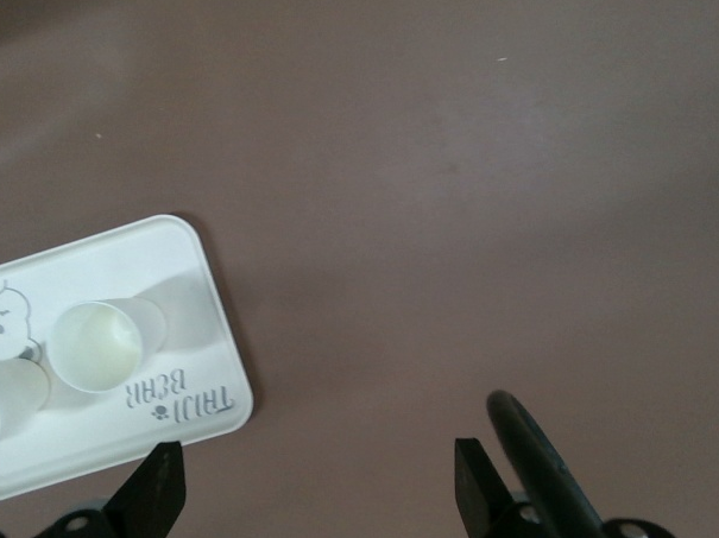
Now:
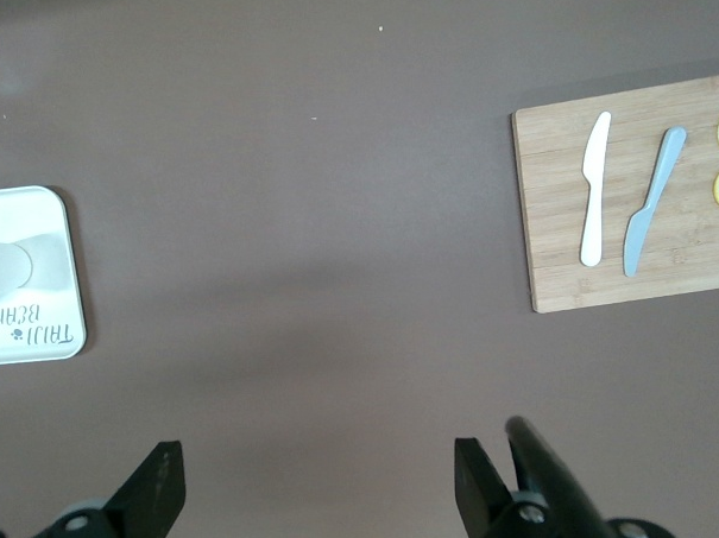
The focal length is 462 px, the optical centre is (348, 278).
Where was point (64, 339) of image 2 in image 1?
[223, 405]
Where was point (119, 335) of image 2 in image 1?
[293, 386]
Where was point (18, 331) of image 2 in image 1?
[161, 409]
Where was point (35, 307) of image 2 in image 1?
[177, 373]
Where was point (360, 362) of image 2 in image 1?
[606, 354]
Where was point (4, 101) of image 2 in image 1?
[95, 116]
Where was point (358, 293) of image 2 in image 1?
[591, 269]
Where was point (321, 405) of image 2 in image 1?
[565, 418]
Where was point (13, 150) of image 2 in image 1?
[117, 176]
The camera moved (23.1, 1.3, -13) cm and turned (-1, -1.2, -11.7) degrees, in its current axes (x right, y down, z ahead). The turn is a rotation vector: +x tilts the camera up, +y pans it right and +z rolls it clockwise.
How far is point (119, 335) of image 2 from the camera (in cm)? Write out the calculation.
Match in image 1: (293, 386)
Lens distortion: small
Corrected for the turn = (293, 386) rotated by (1, 1.2, 11.7) degrees = (283, 365)
Parallax in x = 283 - 119 = 164 px
Pixels from centre = 283 - 348 = -65 px
Depth = (focal length × move right - pixels from centre × move ahead) / parallax = (462 × 23.1 - (-65) × (-13)) / 164 = (10672.2 - 845) / 164 = 9827.2 / 164 = 59.9 cm
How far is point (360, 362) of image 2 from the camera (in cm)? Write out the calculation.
Match in image 1: (606, 354)
Lens distortion: small
Corrected for the turn = (606, 354) rotated by (1, 1.2, 11.7) degrees = (598, 399)
Parallax in x = 598 - 360 = 238 px
Pixels from centre = 598 - 348 = 250 px
Depth = (focal length × move right - pixels from centre × move ahead) / parallax = (462 × 23.1 - 250 × (-13)) / 238 = (10672.2 - (-3250)) / 238 = 13922.2 / 238 = 58.5 cm
